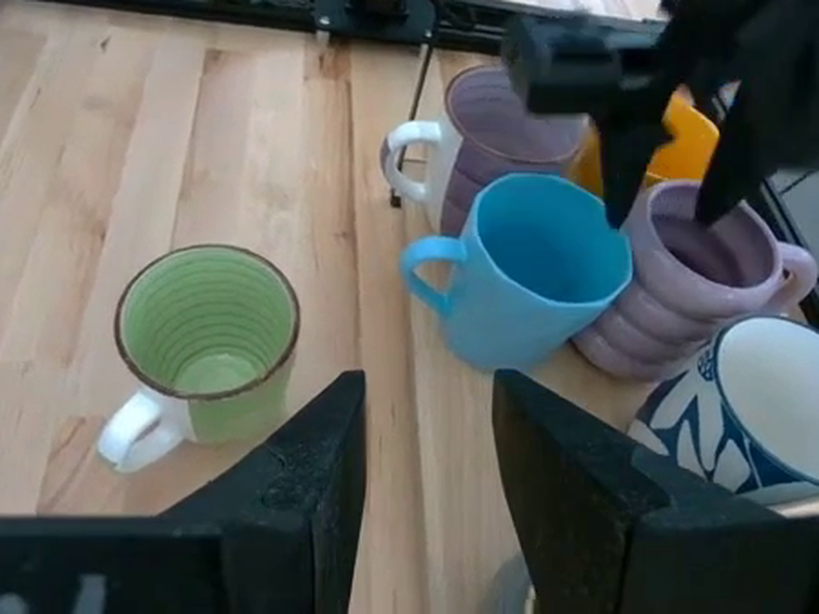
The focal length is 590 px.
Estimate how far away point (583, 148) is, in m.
0.378
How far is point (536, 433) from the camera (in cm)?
8.1
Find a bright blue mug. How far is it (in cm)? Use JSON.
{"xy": [540, 257], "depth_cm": 35.0}
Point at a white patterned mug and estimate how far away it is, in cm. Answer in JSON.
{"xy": [770, 416], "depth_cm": 26.0}
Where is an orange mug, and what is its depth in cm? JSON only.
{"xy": [681, 158], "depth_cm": 38.7}
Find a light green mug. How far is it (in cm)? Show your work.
Location: (209, 306)
Edges: (191, 440), (218, 246)
Span in pixels = sqrt((218 - 191)**2 + (440 - 246)**2) = 196 px
Physical span ~ 10.5 cm
Distance from the camera = focal length * physical span / span in pixels = 590 * 10.5 / 196 = 31.6 cm
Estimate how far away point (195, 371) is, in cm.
36.9
